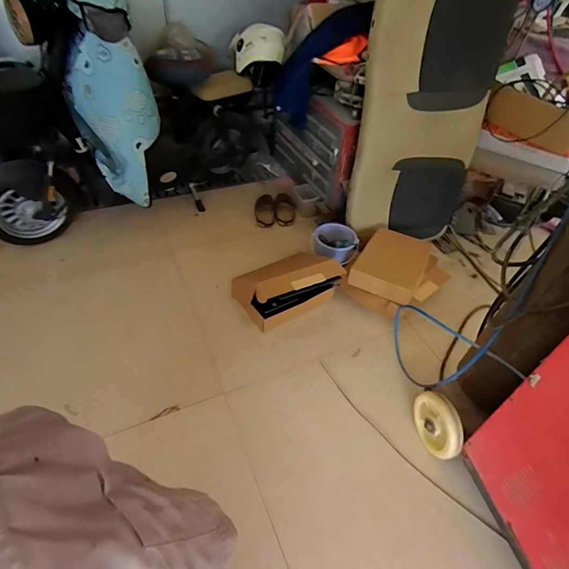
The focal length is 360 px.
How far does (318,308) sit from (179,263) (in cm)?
66.9

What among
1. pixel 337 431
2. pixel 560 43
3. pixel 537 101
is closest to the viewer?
pixel 337 431

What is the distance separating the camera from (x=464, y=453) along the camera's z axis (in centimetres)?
103.5

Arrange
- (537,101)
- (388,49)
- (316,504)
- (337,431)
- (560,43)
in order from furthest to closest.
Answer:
(560,43)
(537,101)
(388,49)
(337,431)
(316,504)

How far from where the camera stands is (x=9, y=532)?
0.157 meters

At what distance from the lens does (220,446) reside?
1.119 m

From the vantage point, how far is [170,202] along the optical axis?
211.4 cm

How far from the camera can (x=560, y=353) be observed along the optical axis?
2.345 feet

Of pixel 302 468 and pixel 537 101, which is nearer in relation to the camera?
pixel 302 468

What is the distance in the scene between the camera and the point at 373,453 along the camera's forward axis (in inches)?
44.64

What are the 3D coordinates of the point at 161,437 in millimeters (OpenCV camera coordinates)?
(-384, 478, 1135)

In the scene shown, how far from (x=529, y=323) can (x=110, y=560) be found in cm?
98.8

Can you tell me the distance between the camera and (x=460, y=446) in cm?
104.0

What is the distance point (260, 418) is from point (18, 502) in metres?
1.062

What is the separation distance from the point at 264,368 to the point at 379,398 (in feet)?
1.399

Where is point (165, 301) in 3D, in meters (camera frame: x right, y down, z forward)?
(-0.491, 0.070, 1.507)

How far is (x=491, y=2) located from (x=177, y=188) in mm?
1665

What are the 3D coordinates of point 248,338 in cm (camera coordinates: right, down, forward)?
(-14.0, 21.5, 143.3)

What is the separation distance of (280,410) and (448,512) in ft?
1.877

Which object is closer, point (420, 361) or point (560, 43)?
point (420, 361)

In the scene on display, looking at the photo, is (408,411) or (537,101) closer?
(408,411)

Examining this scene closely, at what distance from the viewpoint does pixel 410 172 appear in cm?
164.3

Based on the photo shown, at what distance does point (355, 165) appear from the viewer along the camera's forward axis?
1.668 meters
